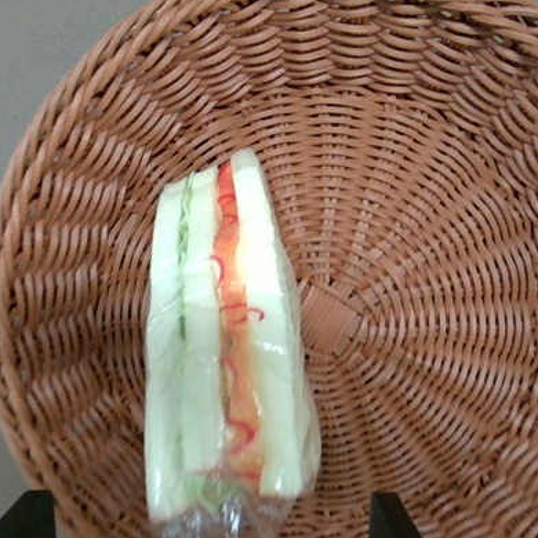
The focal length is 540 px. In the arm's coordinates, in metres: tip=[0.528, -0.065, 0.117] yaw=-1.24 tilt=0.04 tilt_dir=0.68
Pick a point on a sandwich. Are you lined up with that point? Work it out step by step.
Sandwich: pixel (226, 349)
Spot straight below the gripper: (216, 499)
Error right in the picture ~ 0.004 m
Error up in the picture ~ 0.044 m
Picture right, in the arm's axes = (cos(yaw), sin(yaw)) = (cos(-1.24), sin(-1.24)) = (0.325, -0.946)
Picture up, in the arm's axes = (-sin(yaw), cos(yaw)) = (0.946, 0.325)
Move = error right * picture right + error up * picture up = 0.004 * (0.325, -0.946) + 0.044 * (0.946, 0.325) = (0.043, 0.011) m
Goal = tip + move = (0.528, -0.065) + (0.043, 0.011) = (0.571, -0.054) m
Distance to move = sqrt(0.043**2 + 0.011**2) = 0.044 m
Lined up (within 0.02 m)? 0.044 >= 0.02, so no
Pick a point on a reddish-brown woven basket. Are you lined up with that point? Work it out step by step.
Reddish-brown woven basket: pixel (501, 266)
Spot straight below the gripper: (216, 499)
Error right in the picture ~ 0.128 m
Error up in the picture ~ 0.069 m
Picture right, in the arm's axes = (cos(yaw), sin(yaw)) = (cos(-1.24), sin(-1.24)) = (0.325, -0.946)
Picture up, in the arm's axes = (-sin(yaw), cos(yaw)) = (0.946, 0.325)
Move = error right * picture right + error up * picture up = 0.128 * (0.325, -0.946) + 0.069 * (0.946, 0.325) = (0.107, -0.099) m
Goal = tip + move = (0.528, -0.065) + (0.107, -0.099) = (0.635, -0.164) m
Distance to move = sqrt(0.107**2 + (-0.099)**2) = 0.146 m
Lined up (within 0.02 m)? 0.146 >= 0.02, so no
